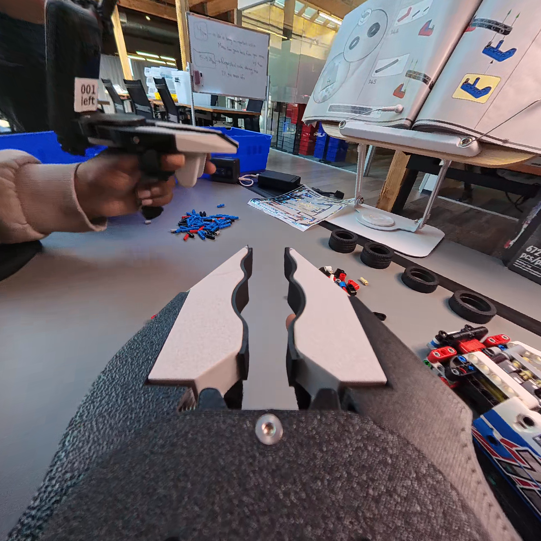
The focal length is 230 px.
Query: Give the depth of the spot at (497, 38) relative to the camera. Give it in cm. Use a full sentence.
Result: Relative to the camera, the spot at (497, 38) sits at a depth of 26.0 cm.
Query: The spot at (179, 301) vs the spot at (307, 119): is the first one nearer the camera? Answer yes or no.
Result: yes
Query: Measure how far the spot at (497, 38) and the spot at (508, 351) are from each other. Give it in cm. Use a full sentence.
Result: The spot at (497, 38) and the spot at (508, 351) sit about 34.6 cm from each other.
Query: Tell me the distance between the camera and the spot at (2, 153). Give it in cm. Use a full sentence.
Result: The spot at (2, 153) lies at roughly 25.5 cm from the camera.
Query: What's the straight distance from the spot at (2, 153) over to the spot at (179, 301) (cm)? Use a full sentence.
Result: As the crow flies, the spot at (2, 153) to the spot at (179, 301) is 34.3 cm.
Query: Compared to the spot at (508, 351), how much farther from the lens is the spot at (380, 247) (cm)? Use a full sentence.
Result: The extra depth of the spot at (380, 247) over the spot at (508, 351) is 16.3 cm.
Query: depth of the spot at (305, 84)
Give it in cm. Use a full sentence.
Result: The camera sees the spot at (305, 84) at a depth of 444.1 cm.
